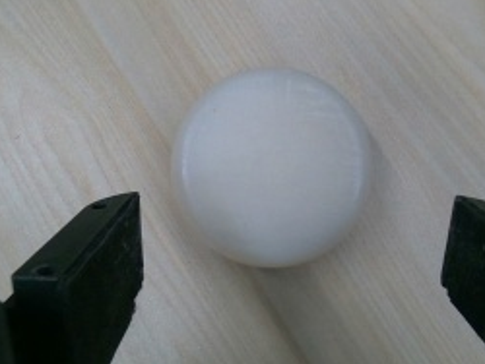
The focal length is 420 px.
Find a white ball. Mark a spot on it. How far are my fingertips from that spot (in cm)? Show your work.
Where the fingertips would meet: at (284, 210), depth: about 11.2 cm
White ball: at (274, 155), depth: about 13.1 cm
Forward = object depth - fingertip depth = 13.1 - 11.2 = 1.9 cm
Right of the fingertips: about -0.2 cm
Down from the fingertips: about -1.6 cm
Straight-line distance = sqrt(forward^2 + right^2 + down^2) = sqrt(1.9^2 + (-0.2)^2 + (-1.6)^2) = 2.5 cm
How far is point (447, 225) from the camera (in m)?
0.166
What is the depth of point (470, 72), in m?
0.171
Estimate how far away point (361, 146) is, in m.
0.133
